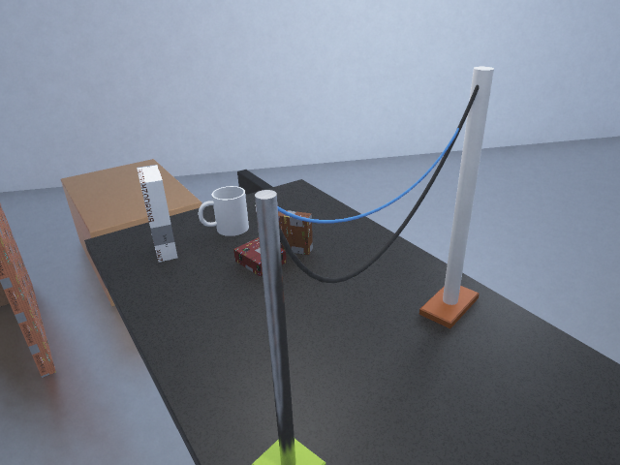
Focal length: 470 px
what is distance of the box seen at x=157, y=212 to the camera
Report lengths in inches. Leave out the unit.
36.8

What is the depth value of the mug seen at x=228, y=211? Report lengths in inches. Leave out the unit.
41.0

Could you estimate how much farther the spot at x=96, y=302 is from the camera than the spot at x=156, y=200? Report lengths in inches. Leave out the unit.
59.2

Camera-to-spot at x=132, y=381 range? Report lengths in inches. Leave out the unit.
77.0

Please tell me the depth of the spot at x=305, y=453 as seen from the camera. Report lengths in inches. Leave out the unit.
22.4

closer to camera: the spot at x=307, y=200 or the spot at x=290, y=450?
spot at x=290, y=450

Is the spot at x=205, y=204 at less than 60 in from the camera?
Yep

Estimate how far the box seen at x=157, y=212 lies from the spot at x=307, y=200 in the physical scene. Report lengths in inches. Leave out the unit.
16.4

